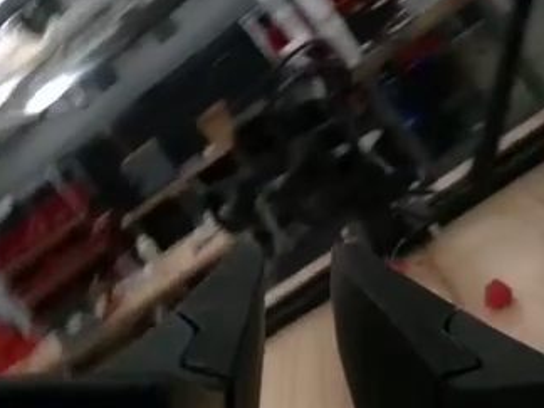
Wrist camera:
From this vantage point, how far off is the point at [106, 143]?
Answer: approximately 14.2 ft
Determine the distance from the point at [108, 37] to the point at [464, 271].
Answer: approximately 13.5 ft
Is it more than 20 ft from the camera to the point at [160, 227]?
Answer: nope
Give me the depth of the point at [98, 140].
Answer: approximately 14.2 ft
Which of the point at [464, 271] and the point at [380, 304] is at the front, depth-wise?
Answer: the point at [380, 304]
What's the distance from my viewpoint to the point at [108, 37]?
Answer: approximately 13.7 ft
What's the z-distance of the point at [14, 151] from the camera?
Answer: approximately 14.2 ft
